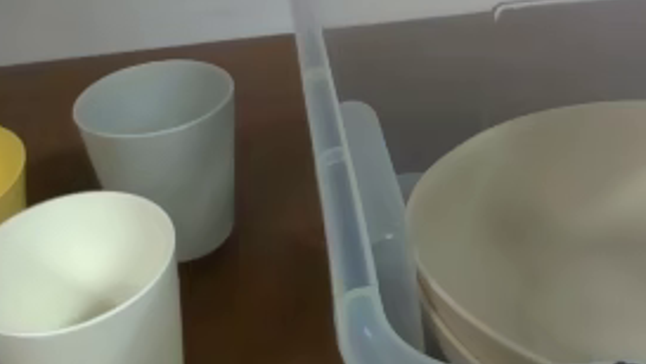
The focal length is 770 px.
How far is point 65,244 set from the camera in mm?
296

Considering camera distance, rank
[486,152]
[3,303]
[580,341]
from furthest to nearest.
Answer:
1. [486,152]
2. [580,341]
3. [3,303]

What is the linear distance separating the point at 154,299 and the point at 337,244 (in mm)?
85

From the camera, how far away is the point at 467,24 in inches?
14.29

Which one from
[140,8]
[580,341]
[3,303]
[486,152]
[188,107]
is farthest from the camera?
[140,8]

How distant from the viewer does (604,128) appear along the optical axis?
1.191 feet

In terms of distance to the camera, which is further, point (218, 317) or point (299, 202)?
point (299, 202)

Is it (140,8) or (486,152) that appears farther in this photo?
(140,8)

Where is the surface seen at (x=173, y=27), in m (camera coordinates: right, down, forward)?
(-0.121, -0.125, 0.607)

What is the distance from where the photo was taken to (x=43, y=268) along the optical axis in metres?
0.293

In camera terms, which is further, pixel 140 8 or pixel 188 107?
pixel 140 8

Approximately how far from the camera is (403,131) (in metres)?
0.396

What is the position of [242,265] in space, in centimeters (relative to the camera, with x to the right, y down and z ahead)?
(-4.1, 4.1, 38.1)

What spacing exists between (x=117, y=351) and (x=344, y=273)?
10.0 centimetres

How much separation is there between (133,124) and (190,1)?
24.0cm

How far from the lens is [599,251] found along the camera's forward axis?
1.111 feet

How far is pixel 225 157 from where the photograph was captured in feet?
1.195

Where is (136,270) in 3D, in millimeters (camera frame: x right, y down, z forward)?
(-74, 35, 298)

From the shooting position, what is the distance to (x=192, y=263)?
384 millimetres

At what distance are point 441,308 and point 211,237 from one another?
151 millimetres

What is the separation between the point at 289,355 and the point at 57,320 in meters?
0.098

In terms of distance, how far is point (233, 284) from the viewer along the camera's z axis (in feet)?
1.211

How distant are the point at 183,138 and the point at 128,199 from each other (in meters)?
0.053
